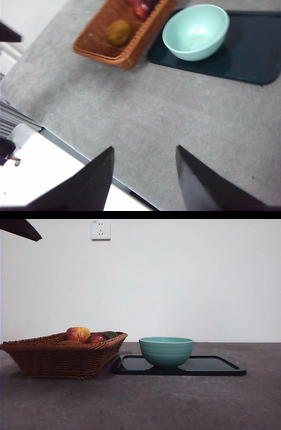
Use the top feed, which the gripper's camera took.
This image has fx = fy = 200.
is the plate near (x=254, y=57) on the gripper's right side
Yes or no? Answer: Yes
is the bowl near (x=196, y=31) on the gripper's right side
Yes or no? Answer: Yes
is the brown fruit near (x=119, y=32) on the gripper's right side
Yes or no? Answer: No
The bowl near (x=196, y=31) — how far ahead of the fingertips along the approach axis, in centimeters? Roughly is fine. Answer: Roughly 35 centimeters
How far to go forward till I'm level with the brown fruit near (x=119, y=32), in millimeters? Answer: Roughly 407 millimeters
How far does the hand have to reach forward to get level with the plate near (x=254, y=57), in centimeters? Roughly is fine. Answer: Roughly 26 centimeters
